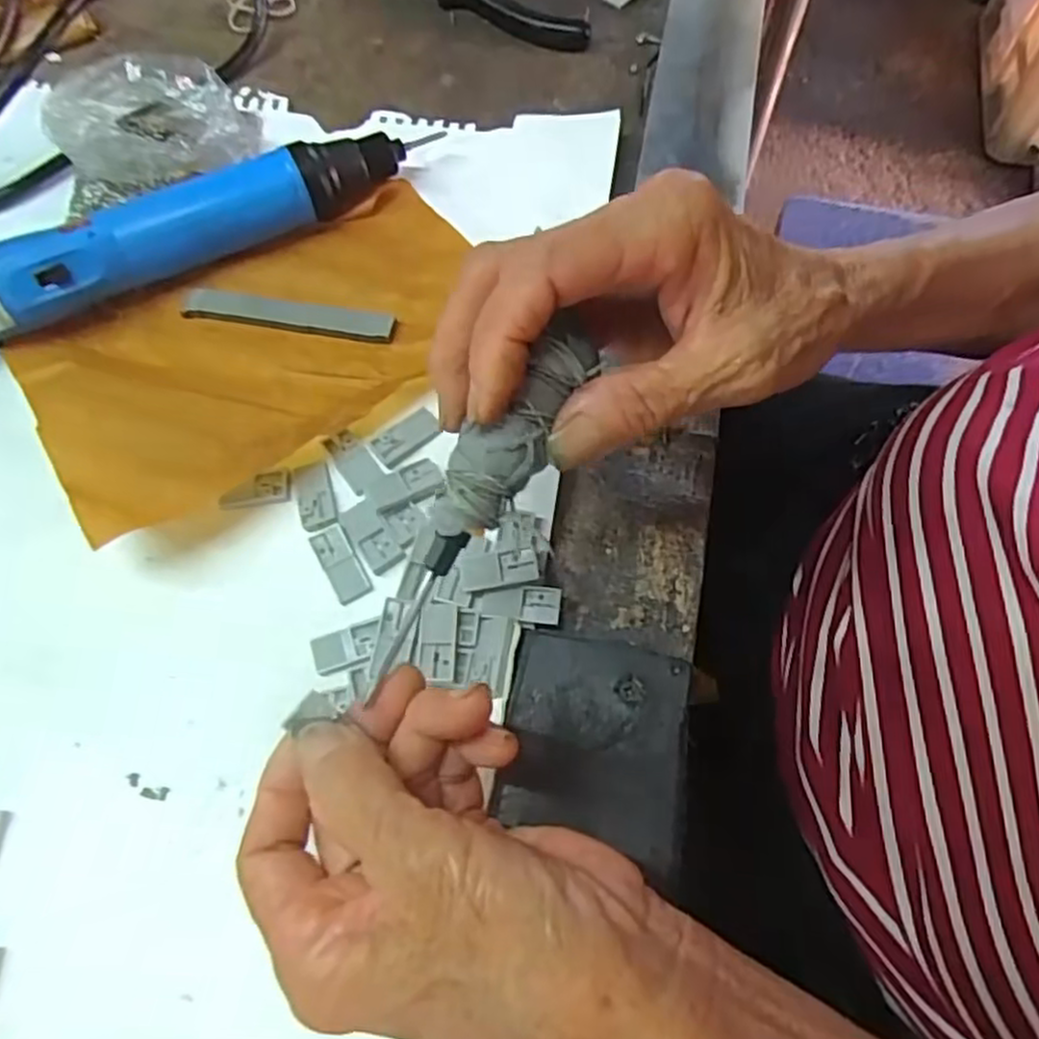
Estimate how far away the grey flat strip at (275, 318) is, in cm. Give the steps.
Opposite edges: (182, 301), (395, 330)
Physical span ~ 9.5 cm
Span in pixels = sqrt((395 - 182)**2 + (330 - 301)**2) = 215 px
Focal length ~ 740 px
Distance from the camera = focal length * physical span / span in pixels = 740 * 9.5 / 215 = 32.7 cm
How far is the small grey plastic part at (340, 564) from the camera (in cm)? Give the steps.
Opposite edges: (322, 529), (359, 599)
Physical span ~ 2.9 cm
Span in pixels = sqrt((359 - 322)**2 + (599 - 529)**2) = 79 px
Distance from the camera = focal length * physical span / span in pixels = 740 * 2.9 / 79 = 27.2 cm
